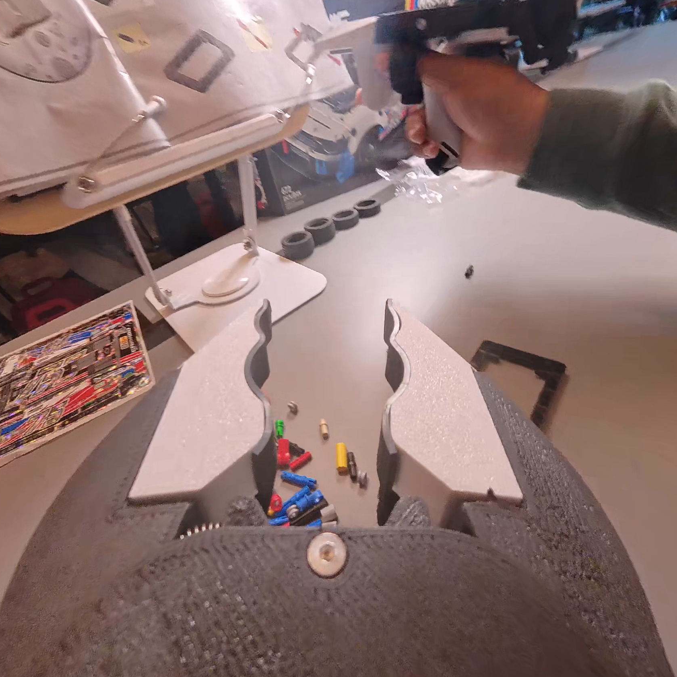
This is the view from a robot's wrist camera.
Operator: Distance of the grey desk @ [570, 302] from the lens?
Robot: It's roughly 287 mm from the lens.
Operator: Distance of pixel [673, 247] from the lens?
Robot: It's roughly 316 mm from the lens.
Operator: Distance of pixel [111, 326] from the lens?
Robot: It's roughly 390 mm from the lens.
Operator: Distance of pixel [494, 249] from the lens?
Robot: It's roughly 370 mm from the lens.
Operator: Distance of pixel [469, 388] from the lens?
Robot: It's roughly 88 mm from the lens.
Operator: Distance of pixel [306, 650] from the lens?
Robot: It's roughly 42 mm from the lens.
